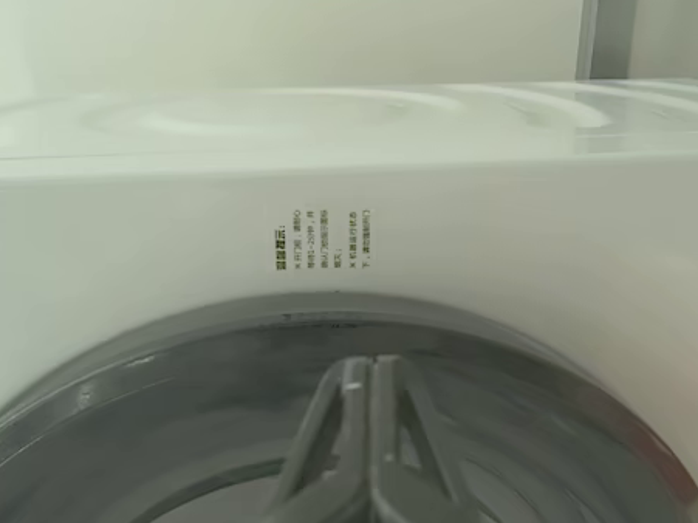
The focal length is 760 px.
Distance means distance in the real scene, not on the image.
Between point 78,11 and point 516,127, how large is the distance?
667 mm

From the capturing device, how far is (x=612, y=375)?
0.43m

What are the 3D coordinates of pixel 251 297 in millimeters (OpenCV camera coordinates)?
(-50, 20, 398)

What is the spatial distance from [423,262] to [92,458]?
20.0 cm

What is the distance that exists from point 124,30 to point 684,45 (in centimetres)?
67.9

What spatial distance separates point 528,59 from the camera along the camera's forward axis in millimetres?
1040

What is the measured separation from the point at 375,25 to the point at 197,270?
0.69 metres

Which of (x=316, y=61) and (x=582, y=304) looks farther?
(x=316, y=61)

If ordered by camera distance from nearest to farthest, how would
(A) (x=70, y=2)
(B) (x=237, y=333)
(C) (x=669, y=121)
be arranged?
1. (B) (x=237, y=333)
2. (C) (x=669, y=121)
3. (A) (x=70, y=2)

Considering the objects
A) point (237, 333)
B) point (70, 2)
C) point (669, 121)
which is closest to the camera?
point (237, 333)

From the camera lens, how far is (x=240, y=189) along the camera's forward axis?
38.9cm

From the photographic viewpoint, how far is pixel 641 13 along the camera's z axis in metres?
1.07

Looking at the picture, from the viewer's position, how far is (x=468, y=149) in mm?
421

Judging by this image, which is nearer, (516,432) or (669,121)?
(516,432)

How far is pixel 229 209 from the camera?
390 millimetres

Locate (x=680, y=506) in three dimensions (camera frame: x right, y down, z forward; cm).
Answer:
(19.5, 14.4, 42.2)

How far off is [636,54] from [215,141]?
0.81 meters

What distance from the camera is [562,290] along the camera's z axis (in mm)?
415

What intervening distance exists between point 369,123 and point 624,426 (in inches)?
9.82

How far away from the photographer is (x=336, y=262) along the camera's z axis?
40.1 centimetres

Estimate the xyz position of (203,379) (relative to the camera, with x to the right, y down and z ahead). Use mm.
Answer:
(-73, 60, 383)

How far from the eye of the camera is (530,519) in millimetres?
426
